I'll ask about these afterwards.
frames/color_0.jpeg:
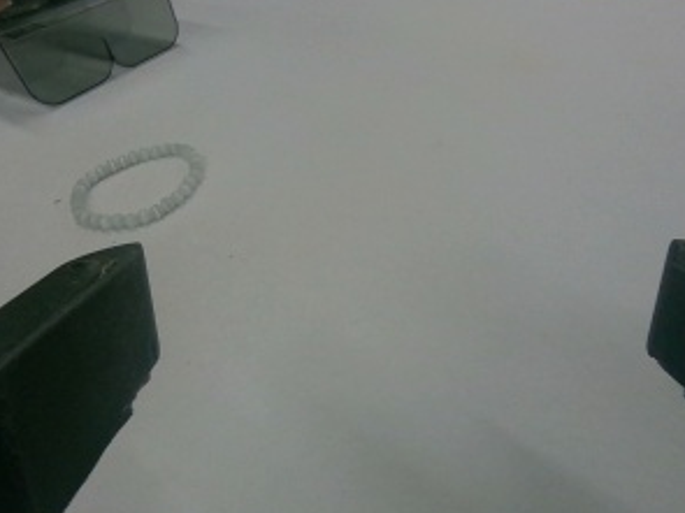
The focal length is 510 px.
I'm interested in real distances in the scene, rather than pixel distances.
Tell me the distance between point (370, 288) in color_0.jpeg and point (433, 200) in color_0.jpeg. ~5 cm
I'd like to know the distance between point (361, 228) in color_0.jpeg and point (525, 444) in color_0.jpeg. Close to 10 cm.
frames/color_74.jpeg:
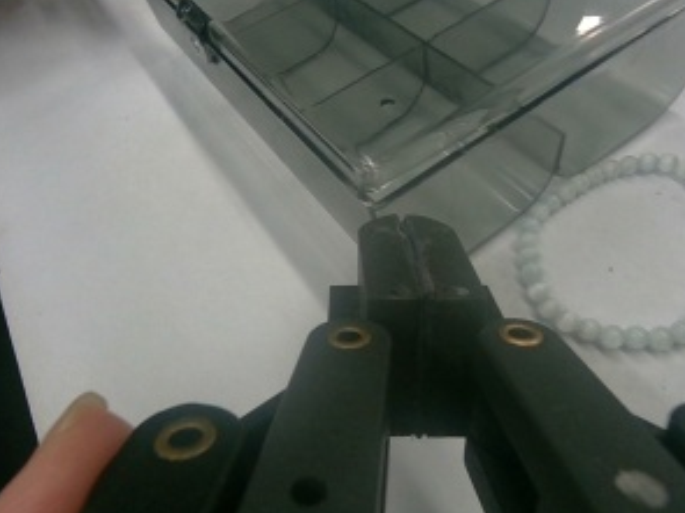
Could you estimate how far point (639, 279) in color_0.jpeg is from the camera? The camera is 16 cm from point (639, 279) in color_0.jpeg.
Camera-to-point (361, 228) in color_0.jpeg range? Looks like 20 cm.
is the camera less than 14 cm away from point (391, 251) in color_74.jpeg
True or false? true
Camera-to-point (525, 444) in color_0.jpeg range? Roughly 13 cm from the viewpoint.
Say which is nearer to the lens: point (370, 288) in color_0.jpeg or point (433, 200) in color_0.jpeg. Point (370, 288) in color_0.jpeg is the nearer one.
